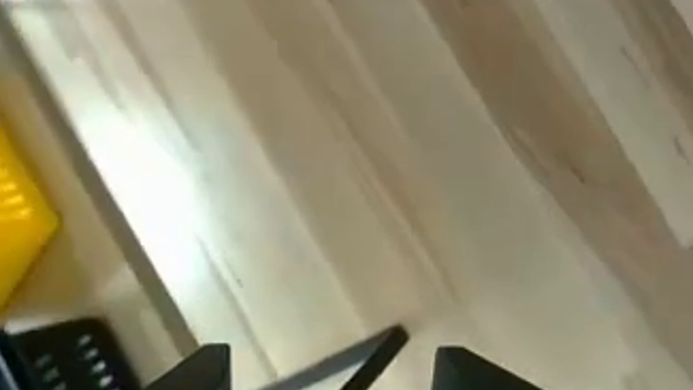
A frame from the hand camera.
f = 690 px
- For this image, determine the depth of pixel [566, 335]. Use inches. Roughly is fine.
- 14 inches
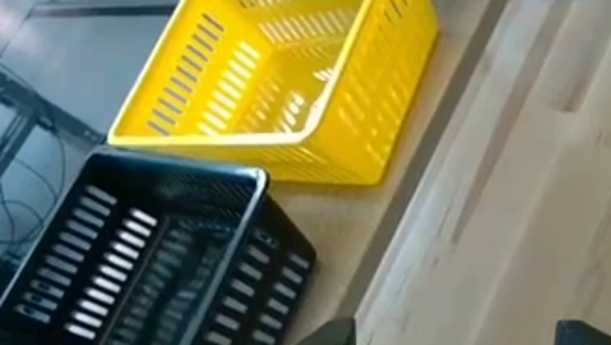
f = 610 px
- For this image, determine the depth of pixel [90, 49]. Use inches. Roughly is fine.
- 149 inches
